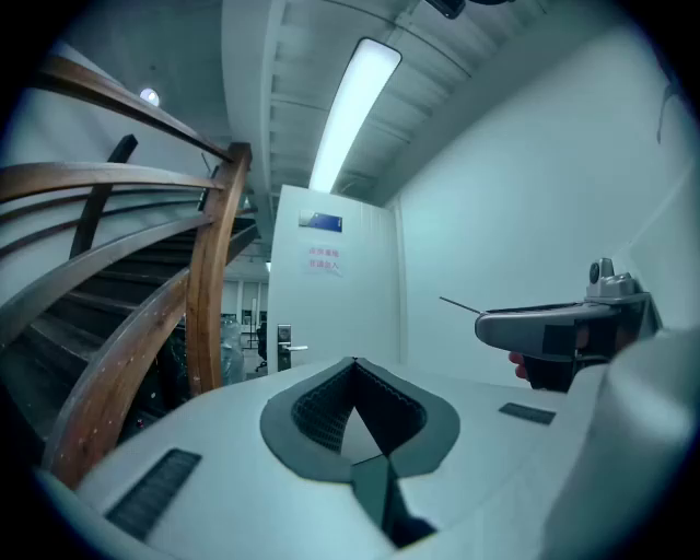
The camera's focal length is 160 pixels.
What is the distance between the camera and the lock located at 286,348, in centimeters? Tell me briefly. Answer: The camera sees the lock located at 286,348 at a depth of 81 centimeters.
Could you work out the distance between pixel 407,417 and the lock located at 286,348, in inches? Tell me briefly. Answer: The straight-line distance between pixel 407,417 and the lock located at 286,348 is 35 inches.
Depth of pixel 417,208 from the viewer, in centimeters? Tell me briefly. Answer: From where the picture was taken, pixel 417,208 is about 105 centimeters away.
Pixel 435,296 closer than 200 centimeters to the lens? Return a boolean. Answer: true
